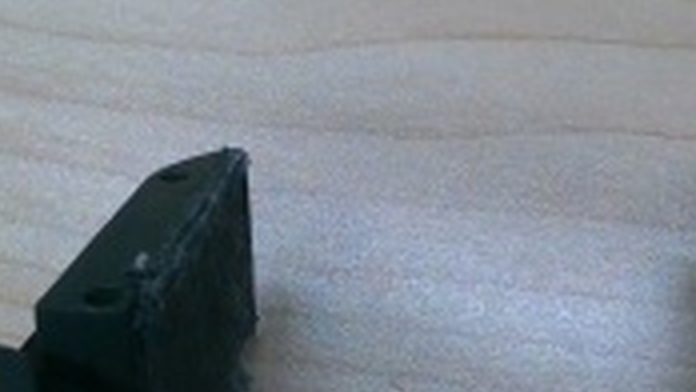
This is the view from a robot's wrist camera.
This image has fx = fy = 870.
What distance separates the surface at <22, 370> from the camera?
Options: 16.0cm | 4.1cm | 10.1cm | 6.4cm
6.4cm
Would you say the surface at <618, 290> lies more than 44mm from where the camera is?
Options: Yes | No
Yes
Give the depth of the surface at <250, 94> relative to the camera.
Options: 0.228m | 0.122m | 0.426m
0.122m
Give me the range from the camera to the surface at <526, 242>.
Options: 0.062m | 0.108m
0.108m
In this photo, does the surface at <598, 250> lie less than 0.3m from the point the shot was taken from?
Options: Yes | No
Yes
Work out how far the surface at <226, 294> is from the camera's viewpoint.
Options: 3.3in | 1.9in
3.3in
